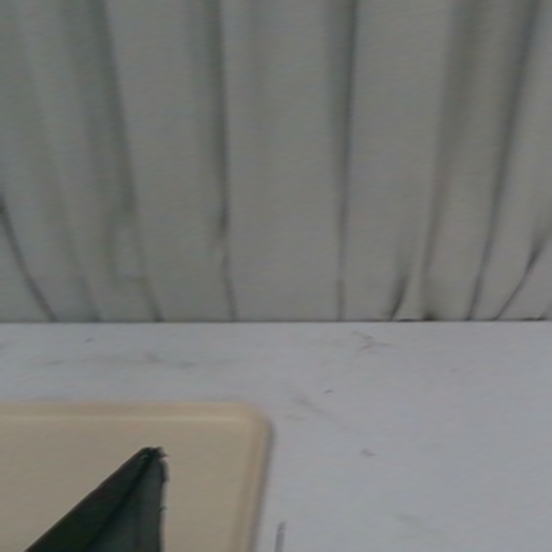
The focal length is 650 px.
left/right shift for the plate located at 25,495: Left 227 mm.
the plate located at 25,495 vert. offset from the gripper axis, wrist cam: Down 258 mm.
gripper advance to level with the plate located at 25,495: 234 mm.
